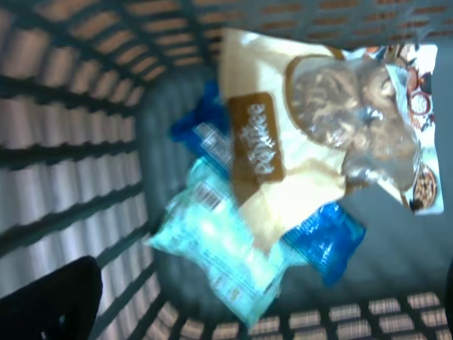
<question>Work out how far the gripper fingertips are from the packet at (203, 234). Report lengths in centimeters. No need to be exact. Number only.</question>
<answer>19</answer>
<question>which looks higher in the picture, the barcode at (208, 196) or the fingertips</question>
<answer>the barcode at (208, 196)</answer>
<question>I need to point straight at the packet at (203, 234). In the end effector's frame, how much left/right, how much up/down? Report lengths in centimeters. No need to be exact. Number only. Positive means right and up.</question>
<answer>[-5, -10]</answer>
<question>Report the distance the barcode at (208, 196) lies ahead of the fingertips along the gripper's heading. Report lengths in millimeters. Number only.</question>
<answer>162</answer>
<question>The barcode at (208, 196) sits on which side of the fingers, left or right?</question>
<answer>left</answer>
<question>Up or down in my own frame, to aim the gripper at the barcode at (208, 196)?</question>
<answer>down</answer>
